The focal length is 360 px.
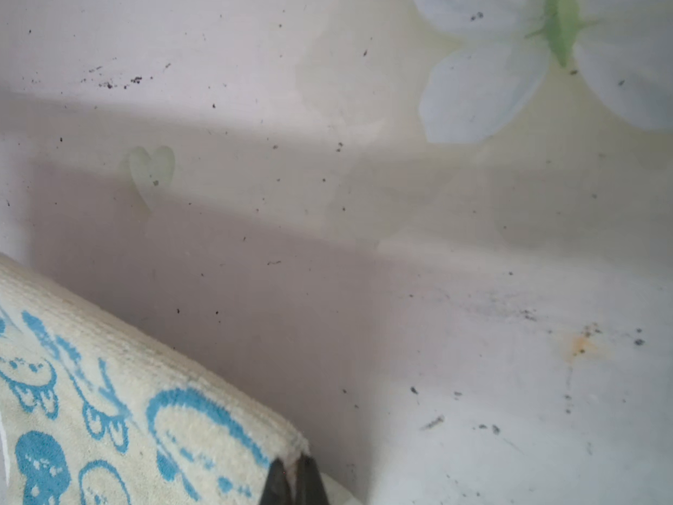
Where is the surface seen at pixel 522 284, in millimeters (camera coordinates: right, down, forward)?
(67, 12, 142)

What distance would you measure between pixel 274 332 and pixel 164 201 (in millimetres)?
91

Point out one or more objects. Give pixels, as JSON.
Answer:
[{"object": "raised towel", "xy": [98, 410]}]

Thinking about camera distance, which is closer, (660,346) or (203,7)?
(660,346)

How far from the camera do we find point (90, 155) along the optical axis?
0.206 m

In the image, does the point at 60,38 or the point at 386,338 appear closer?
the point at 386,338

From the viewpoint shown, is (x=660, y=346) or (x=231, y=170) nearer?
(x=660, y=346)

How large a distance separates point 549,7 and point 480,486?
16.5 centimetres

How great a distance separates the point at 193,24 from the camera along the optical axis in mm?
178

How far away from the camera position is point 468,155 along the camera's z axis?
145 millimetres

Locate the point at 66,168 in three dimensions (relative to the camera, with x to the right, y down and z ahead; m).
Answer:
(-0.170, -0.049, 0.213)

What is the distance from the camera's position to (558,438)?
0.141 m

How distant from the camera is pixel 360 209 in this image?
0.158 m

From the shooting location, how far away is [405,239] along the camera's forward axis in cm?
15.3

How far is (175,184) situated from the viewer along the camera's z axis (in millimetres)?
187

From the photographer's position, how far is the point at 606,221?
134mm

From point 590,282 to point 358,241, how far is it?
0.082m

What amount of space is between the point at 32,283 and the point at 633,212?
0.222 m
